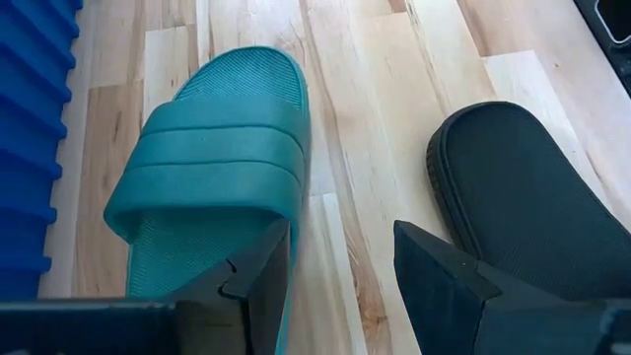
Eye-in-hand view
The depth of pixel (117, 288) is 19.8 centimeters.
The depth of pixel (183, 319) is 3.6 centimeters.
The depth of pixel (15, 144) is 18.9 centimeters.
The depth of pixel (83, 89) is 25.0 centimeters.
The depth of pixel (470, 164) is 19.0 centimeters.
